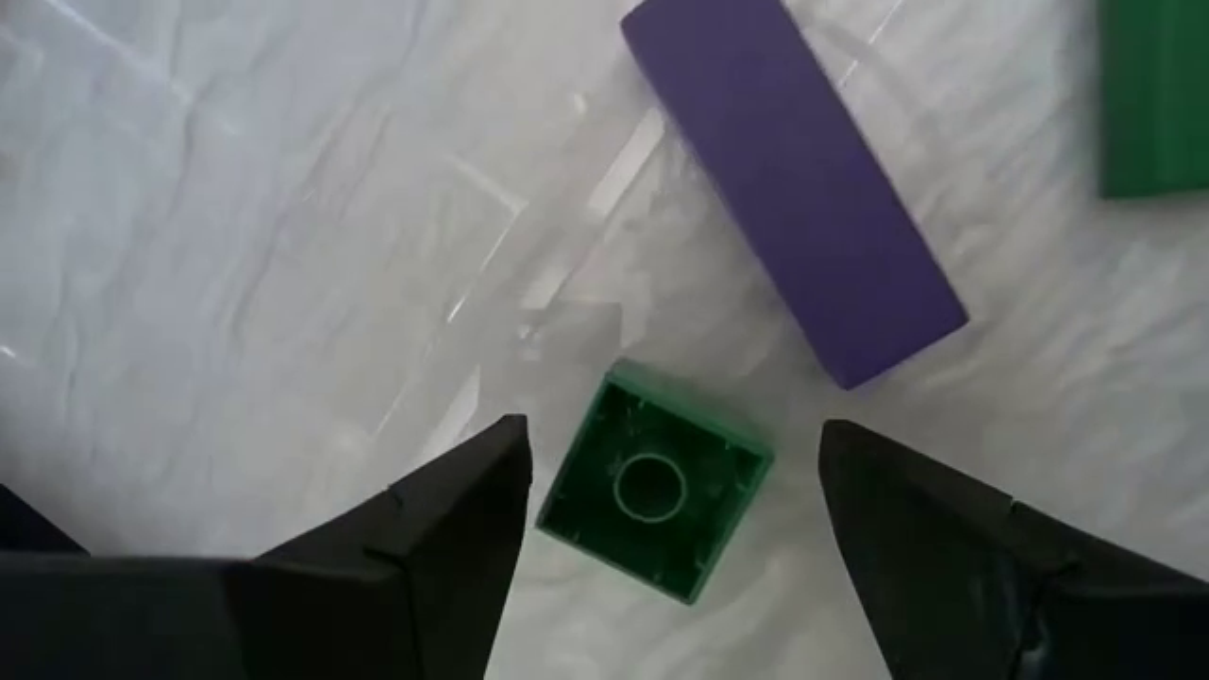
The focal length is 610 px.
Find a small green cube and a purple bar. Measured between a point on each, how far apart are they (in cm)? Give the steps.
Small green cube: at (656, 484), depth ≈ 11.5 cm
Purple bar: at (796, 180), depth ≈ 10.6 cm
Difference across the image ≈ 6.0 cm
Depth difference = 11.5 - 10.6 = 0.9 cm
Straight-line distance = √(difference across the image² + depth difference²) = √(6.0² + 0.9²) = 6.1 cm
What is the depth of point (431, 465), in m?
0.08
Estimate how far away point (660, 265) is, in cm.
12.8
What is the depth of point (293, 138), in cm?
13.7
